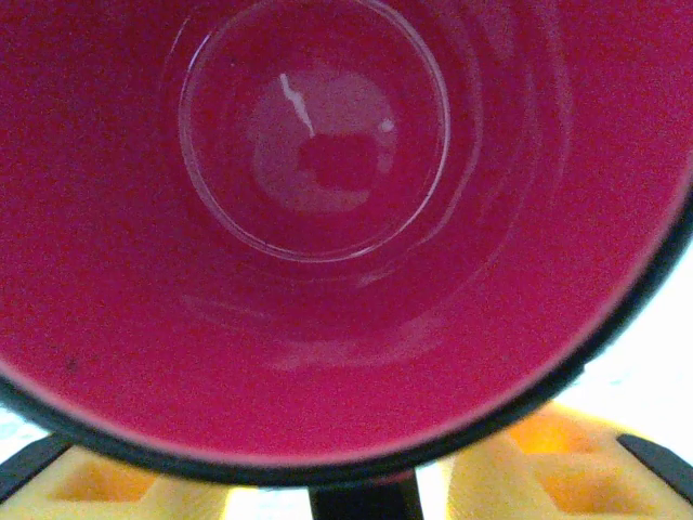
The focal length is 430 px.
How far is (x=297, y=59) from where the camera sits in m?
0.119

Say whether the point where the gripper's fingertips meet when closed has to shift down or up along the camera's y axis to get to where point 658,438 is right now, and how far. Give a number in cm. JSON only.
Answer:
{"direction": "down", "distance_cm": 3.2}

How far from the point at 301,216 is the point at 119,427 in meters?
0.089

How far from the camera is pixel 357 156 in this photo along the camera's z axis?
124mm

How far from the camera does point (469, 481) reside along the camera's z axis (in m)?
0.065

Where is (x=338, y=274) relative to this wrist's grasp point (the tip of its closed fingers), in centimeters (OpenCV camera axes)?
(-0.3, -2.5, 2.8)

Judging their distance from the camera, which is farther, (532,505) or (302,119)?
(302,119)

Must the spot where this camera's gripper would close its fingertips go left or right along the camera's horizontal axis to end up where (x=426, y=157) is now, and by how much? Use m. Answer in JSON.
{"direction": "right", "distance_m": 0.023}

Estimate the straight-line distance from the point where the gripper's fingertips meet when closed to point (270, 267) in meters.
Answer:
0.044

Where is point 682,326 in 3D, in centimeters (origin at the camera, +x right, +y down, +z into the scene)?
(10.8, 2.2, 13.4)

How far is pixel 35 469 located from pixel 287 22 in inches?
4.49

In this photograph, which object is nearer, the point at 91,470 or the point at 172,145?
the point at 91,470

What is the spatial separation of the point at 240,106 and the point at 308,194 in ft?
0.103

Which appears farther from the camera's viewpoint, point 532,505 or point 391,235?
point 391,235

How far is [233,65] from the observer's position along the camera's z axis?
0.119 m

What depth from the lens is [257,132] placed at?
0.123m

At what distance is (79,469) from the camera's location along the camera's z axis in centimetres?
5.7

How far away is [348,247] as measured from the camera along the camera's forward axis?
4.99 inches

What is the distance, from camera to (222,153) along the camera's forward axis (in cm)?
12.3

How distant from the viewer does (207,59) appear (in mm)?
117

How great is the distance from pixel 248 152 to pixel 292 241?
2.9 centimetres

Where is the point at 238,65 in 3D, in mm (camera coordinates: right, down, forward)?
(-30, -54, 119)

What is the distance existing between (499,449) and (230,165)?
100 mm

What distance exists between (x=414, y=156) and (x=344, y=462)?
0.320 ft

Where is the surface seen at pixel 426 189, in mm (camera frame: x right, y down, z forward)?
(24, -20, 125)
